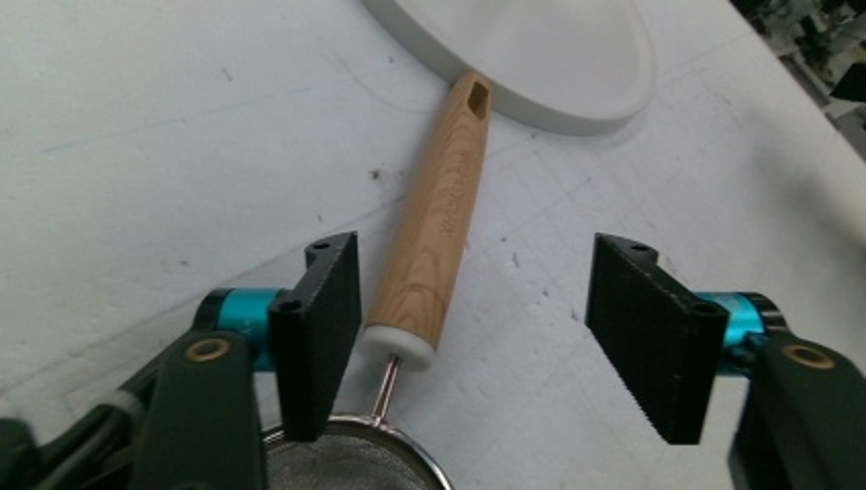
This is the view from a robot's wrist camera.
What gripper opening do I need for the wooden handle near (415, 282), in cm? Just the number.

2.1

